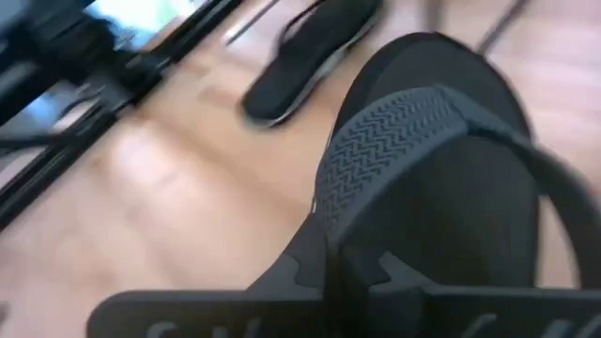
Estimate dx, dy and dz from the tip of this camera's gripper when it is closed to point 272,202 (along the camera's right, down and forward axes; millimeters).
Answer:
(-37, 14, 210)

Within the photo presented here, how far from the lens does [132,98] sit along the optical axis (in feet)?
1.758

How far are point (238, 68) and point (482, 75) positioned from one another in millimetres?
389

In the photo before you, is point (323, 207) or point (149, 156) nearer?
point (323, 207)

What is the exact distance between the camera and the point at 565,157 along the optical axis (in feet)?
0.780

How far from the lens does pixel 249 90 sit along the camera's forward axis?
41.4 centimetres

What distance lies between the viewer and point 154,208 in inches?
14.96

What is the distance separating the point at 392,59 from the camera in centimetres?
16.1

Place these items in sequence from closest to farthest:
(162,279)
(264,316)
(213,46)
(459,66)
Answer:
1. (264,316)
2. (459,66)
3. (162,279)
4. (213,46)

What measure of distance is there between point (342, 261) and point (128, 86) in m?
0.571

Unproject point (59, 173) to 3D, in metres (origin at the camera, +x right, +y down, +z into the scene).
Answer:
(-0.404, 0.004, 0.510)

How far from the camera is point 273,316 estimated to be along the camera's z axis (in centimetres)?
3.6

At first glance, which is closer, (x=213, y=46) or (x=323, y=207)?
(x=323, y=207)

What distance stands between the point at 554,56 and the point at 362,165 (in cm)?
32.2

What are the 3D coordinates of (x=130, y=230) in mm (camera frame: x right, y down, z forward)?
(-209, 74, 375)

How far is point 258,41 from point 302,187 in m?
0.314

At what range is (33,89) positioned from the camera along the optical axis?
2.236 feet

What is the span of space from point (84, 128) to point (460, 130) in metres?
0.601

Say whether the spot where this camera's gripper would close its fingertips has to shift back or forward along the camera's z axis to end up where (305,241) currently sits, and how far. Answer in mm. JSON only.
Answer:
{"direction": "back", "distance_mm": 29}

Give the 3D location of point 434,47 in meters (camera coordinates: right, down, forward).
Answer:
(0.078, -0.071, 0.173)

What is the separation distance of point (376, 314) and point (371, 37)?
1.378ft

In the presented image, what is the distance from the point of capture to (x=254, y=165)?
35.8 centimetres

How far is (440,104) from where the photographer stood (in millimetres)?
102

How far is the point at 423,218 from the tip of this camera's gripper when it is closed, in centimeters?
4.5

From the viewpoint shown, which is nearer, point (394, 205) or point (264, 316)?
point (264, 316)

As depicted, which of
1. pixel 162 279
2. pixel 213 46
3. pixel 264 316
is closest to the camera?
pixel 264 316

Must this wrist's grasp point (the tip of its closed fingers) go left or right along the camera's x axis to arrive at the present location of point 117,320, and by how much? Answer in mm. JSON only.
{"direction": "left", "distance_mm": 32}
